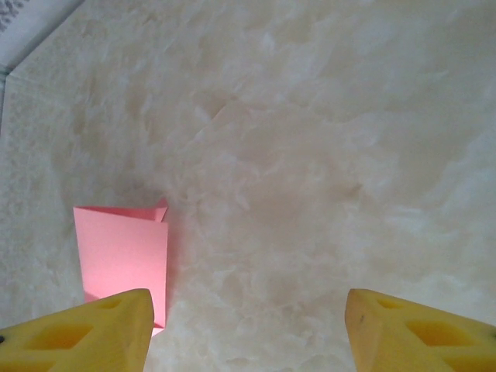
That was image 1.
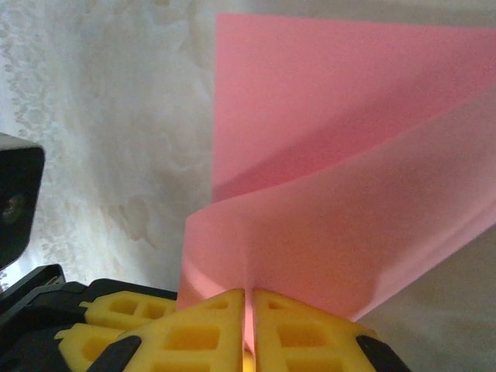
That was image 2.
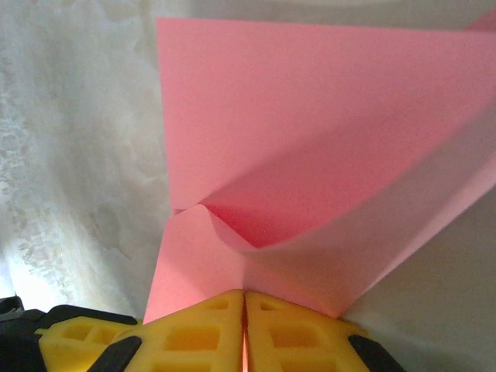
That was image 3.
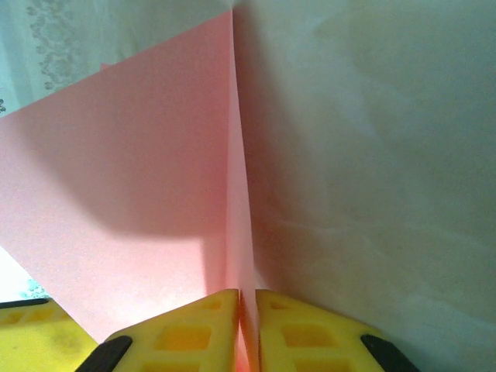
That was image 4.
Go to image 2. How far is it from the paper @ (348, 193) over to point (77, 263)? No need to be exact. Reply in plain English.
Between the paper @ (348, 193) and point (77, 263), the distance is 30 centimetres.
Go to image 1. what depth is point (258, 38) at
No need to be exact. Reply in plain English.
The distance between the camera and point (258, 38) comes out to 25 centimetres.
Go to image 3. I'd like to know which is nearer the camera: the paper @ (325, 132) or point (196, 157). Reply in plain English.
Between the paper @ (325, 132) and point (196, 157), the one more in the foreground is the paper @ (325, 132).
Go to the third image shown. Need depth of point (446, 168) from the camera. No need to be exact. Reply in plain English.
Seen from the camera, point (446, 168) lies at a depth of 5 centimetres.
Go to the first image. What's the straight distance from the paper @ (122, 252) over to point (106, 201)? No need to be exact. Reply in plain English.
The paper @ (122, 252) and point (106, 201) are 11 centimetres apart.
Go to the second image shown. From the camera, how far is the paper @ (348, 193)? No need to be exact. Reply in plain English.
Along the camera's viewing axis, the paper @ (348, 193) is 7 centimetres out.
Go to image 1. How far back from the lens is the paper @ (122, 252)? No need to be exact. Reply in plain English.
Looking through the camera, the paper @ (122, 252) is about 27 centimetres away.
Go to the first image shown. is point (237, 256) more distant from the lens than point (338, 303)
Yep.
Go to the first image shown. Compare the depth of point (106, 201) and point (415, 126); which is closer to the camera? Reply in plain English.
Looking at point (106, 201) and point (415, 126), what sits nearer the lens is point (415, 126).
